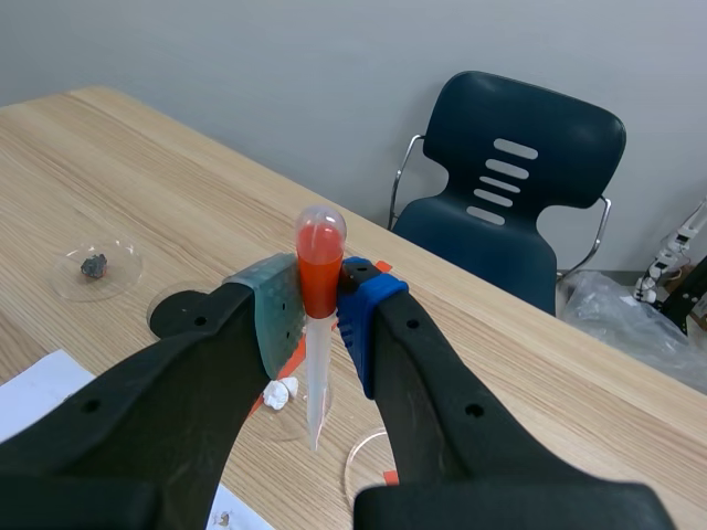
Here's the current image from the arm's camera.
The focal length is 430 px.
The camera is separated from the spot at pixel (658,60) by 106.1 cm.
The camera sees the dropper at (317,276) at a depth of 10.3 cm.
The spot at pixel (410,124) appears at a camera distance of 115.4 cm.
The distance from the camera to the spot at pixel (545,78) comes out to 108.1 cm.
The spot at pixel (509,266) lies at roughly 109.8 cm from the camera.
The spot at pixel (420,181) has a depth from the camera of 126.0 cm.
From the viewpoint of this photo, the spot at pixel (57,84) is 101.3 cm away.
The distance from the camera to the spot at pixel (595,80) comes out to 109.1 cm.
